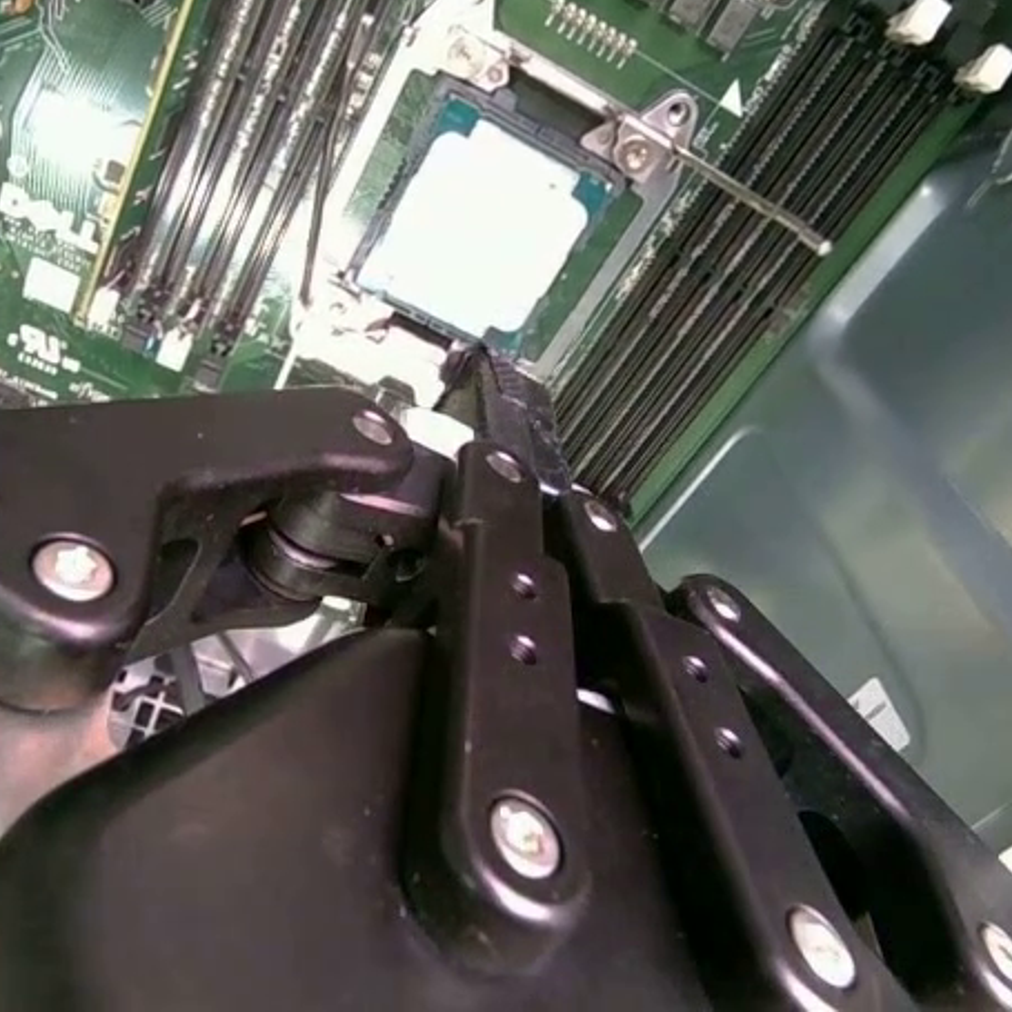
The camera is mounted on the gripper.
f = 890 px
Input: width check, the cpu located at (x=485, y=225) vs 0.02 meters: is it wider
Reply YES or NO.
Output: YES
Input: Camera distance of the cpu located at (x=485, y=225) in meters?
Output: The cpu located at (x=485, y=225) appears at a camera distance of 0.221 meters.
Input: distance from the cpu located at (x=485, y=225) to the green motherboard located at (x=54, y=156) in meters?
Output: The real-world distance between the cpu located at (x=485, y=225) and the green motherboard located at (x=54, y=156) is approximately 0.111 meters.
